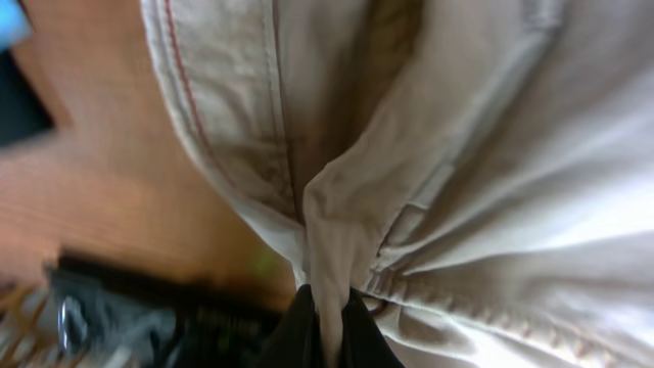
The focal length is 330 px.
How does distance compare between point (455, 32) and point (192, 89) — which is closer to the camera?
point (455, 32)

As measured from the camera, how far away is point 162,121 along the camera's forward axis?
179 mm

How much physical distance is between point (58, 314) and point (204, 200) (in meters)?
0.198

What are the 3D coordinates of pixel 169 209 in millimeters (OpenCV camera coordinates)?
(-103, 15, 214)

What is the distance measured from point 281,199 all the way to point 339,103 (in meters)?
0.058

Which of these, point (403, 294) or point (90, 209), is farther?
point (90, 209)

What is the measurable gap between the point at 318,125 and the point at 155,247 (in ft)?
0.513

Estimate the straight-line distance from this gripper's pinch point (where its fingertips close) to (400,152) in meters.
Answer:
0.089

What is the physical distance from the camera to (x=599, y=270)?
0.168 m

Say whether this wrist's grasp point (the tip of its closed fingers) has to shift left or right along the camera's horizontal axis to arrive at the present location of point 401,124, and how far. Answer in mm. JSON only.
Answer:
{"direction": "right", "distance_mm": 35}

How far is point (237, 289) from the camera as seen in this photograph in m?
0.243

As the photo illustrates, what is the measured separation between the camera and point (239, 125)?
16.8 cm

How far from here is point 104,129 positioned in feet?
0.625

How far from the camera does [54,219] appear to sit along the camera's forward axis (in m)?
0.244

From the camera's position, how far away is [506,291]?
0.176 meters

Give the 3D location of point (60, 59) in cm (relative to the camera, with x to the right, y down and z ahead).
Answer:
(-14.1, -6.6, 17.3)

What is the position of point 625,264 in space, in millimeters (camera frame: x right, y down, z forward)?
(149, 40, 165)

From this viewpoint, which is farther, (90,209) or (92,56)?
(90,209)

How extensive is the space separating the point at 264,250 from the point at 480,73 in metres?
0.159

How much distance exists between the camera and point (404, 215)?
0.169 m

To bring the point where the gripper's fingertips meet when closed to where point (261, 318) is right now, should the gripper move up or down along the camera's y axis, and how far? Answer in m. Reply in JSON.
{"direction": "down", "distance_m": 0.055}

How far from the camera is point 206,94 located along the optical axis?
0.164 metres

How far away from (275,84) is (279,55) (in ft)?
0.044

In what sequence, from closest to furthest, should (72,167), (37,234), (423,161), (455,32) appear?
(455,32) < (423,161) < (72,167) < (37,234)

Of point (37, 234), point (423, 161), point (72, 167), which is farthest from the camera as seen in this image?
point (37, 234)

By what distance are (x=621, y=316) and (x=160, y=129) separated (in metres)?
0.265

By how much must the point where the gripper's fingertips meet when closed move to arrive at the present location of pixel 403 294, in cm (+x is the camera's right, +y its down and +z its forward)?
(4.0, 2.3, 7.7)
